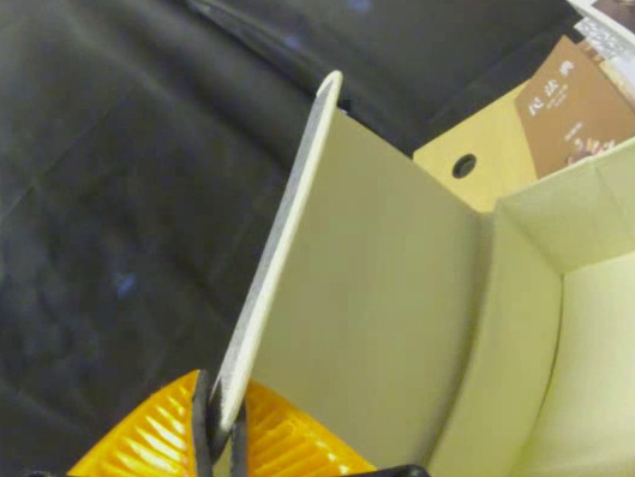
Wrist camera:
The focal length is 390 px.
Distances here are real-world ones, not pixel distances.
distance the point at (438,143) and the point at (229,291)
55.8 cm

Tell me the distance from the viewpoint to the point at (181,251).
65.3 cm

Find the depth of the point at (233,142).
79.4 cm

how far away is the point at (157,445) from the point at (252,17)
105.2 cm

